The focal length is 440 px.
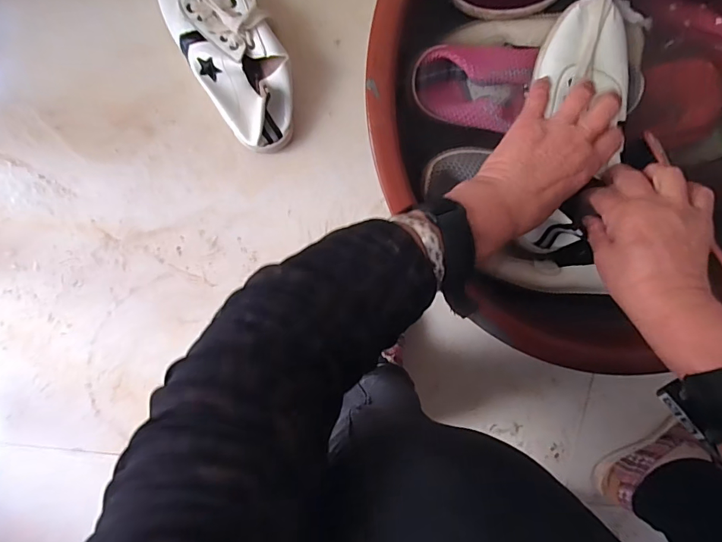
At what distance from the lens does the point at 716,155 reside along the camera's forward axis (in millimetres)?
455

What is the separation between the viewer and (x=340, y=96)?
1.719ft

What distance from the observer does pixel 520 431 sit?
60.3cm

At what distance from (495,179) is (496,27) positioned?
0.202 meters

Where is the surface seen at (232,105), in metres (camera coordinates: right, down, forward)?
(-0.146, -0.189, 0.490)

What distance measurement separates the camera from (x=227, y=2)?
45.9 centimetres

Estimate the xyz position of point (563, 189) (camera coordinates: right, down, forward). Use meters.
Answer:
(0.158, -0.064, 0.334)

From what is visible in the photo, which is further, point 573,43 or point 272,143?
point 272,143

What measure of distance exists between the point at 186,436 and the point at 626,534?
708 millimetres

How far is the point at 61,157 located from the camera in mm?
523

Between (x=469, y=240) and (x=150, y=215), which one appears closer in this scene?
(x=469, y=240)

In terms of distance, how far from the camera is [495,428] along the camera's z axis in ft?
1.956

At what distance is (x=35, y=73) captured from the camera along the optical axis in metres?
0.498

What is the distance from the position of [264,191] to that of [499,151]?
0.990 feet

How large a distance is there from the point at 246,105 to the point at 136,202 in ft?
0.584

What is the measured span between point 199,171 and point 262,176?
0.076m

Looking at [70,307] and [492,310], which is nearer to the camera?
[492,310]

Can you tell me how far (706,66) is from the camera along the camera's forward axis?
17.10 inches

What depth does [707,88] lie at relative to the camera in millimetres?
440

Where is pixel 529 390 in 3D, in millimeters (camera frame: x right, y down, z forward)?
(230, 162, 601)

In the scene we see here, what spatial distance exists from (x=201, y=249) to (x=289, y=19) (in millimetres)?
294

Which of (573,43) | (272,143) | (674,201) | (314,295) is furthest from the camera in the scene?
(272,143)

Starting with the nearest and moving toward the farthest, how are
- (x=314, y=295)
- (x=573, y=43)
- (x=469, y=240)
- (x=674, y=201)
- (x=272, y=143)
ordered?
(x=314, y=295)
(x=469, y=240)
(x=674, y=201)
(x=573, y=43)
(x=272, y=143)
